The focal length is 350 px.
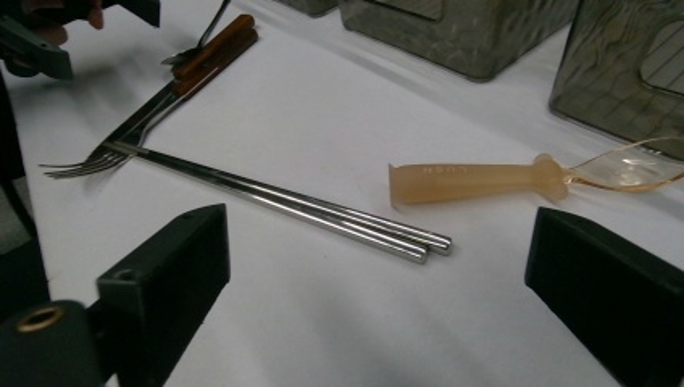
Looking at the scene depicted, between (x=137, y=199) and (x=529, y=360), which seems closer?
(x=529, y=360)

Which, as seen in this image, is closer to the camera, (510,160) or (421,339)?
(421,339)

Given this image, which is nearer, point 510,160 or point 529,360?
point 529,360

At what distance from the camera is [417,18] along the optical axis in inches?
9.09

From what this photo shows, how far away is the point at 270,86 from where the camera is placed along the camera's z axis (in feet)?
0.874

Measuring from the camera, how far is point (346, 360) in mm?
133

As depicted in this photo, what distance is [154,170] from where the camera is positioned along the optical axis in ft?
0.746

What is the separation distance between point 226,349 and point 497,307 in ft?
0.362

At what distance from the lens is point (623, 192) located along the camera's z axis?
15.6 cm

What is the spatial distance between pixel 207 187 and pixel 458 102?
161mm

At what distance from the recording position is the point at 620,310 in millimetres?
68

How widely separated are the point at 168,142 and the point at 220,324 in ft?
0.485

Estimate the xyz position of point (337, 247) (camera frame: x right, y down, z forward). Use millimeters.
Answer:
(-1, 25, 165)

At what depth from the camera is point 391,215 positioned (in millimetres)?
172

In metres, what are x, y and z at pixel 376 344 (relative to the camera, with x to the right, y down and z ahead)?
(0.014, 0.058, 0.135)

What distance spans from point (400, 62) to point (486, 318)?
18.9 centimetres

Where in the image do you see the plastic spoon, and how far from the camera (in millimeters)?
[483,181], 163 millimeters

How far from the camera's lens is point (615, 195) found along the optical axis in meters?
0.156
